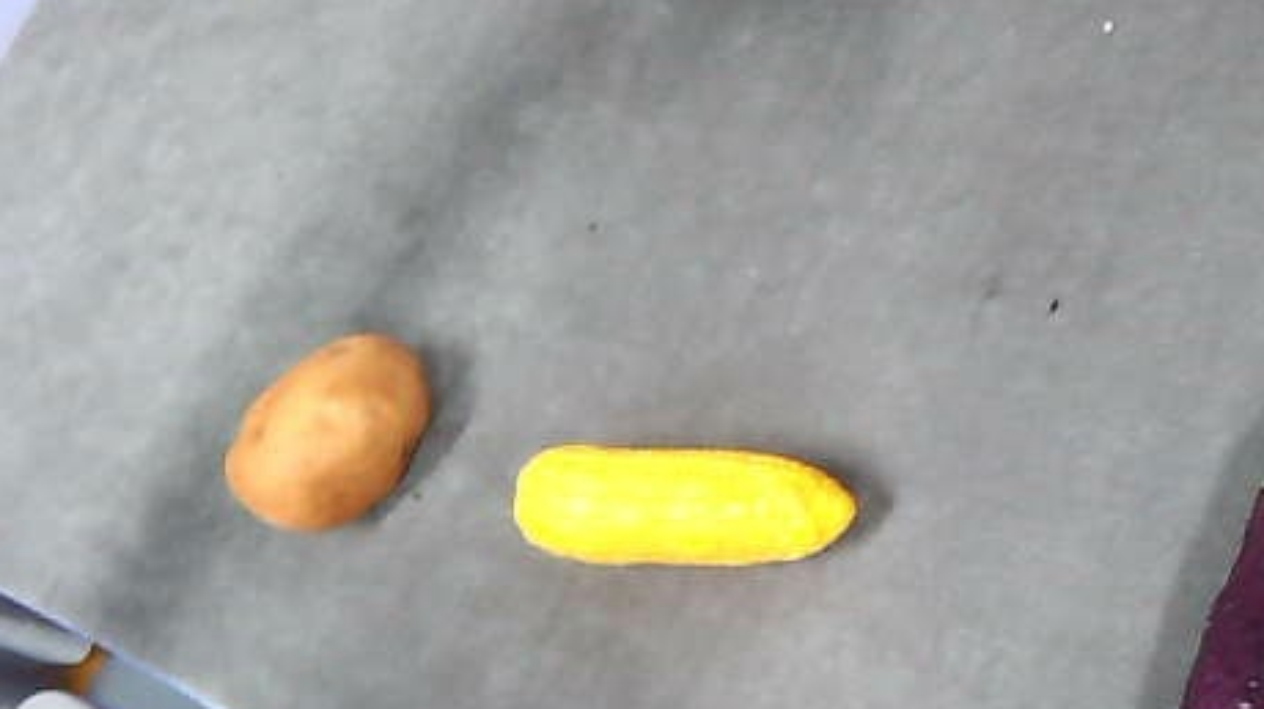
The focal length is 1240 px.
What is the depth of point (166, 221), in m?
0.69
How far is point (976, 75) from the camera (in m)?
0.48
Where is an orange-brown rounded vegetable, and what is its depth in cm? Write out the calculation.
Pixel: (328, 438)
Opposite edges: (256, 513), (413, 355)
Size in the image = √((413 − 256)² + (513 − 355)²) = 223 px
Real size ≈ 9.2 cm
Distance from the camera = focal length × real size / size in the image = 1240 × 9.2 / 223 = 51.2 cm
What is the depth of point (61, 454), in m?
0.66
